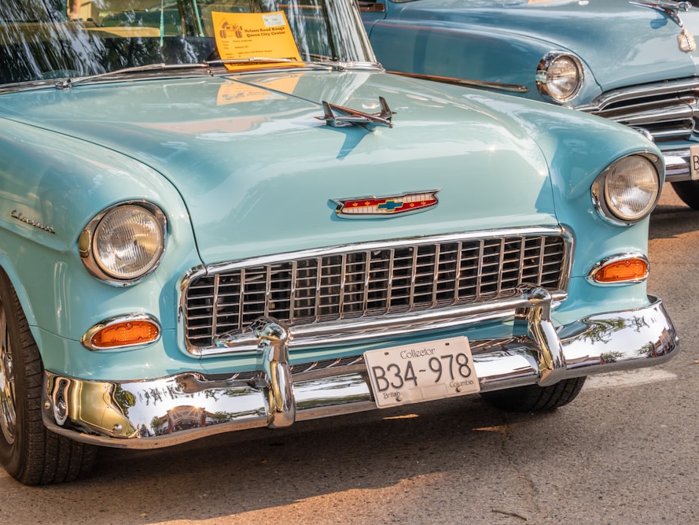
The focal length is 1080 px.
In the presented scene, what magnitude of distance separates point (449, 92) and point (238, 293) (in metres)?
1.50

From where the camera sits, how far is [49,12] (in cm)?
377

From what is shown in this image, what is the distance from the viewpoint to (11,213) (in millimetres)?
3025

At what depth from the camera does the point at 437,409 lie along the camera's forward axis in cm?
392

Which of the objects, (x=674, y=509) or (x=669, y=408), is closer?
(x=674, y=509)

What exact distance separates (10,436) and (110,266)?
906 mm

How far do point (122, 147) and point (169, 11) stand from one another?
1.05 m

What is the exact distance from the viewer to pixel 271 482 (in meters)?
3.32

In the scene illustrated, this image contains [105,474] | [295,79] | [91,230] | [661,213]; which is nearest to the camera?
[91,230]

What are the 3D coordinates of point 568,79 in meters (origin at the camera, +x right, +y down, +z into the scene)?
(1.16, -0.97, 5.77)

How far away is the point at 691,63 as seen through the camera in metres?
6.14

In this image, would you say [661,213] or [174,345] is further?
[661,213]

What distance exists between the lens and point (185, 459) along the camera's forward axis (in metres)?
3.52

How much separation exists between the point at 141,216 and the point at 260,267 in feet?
1.15

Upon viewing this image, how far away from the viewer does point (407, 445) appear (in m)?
3.59

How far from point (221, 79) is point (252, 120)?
72cm

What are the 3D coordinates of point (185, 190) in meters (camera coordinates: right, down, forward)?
(-0.44, -0.19, 2.90)

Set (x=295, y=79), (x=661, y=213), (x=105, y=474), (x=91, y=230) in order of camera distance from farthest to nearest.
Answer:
(x=661, y=213)
(x=295, y=79)
(x=105, y=474)
(x=91, y=230)

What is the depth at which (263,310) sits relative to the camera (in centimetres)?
297

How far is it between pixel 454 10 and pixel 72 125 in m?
3.68

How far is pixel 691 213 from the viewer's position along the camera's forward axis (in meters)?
7.29

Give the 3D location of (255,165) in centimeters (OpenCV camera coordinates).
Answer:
(-26, -27, 299)

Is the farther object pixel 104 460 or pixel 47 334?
pixel 104 460
